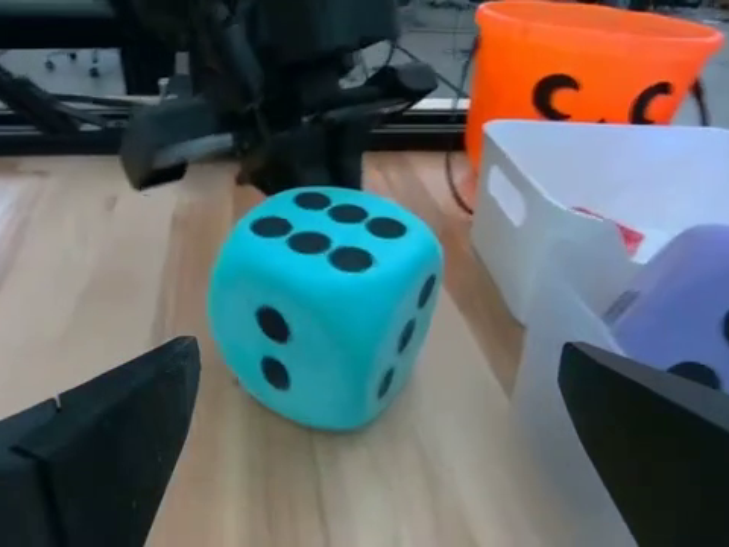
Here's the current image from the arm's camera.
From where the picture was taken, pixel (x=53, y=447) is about 59 millimeters away.
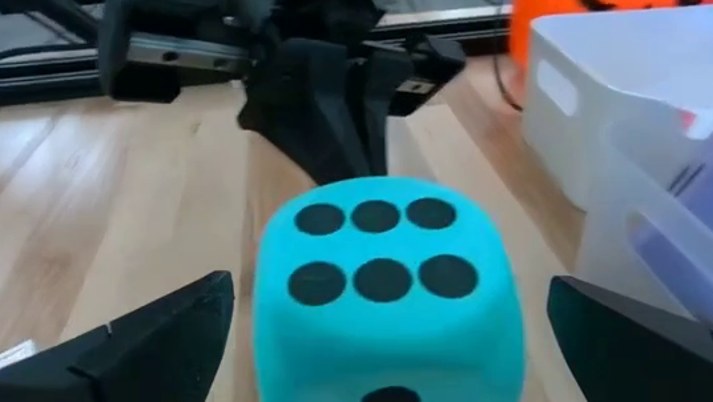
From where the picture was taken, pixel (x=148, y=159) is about 342 millimeters away.
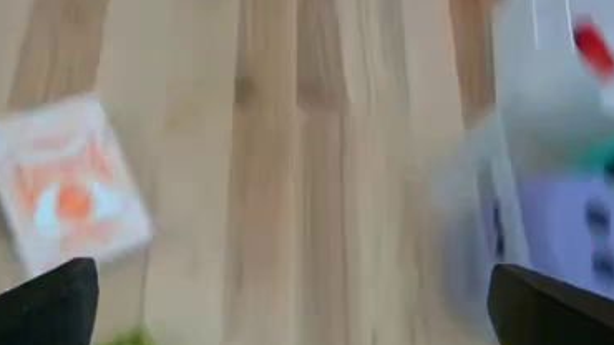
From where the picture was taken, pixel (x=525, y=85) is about 398 millimeters away.
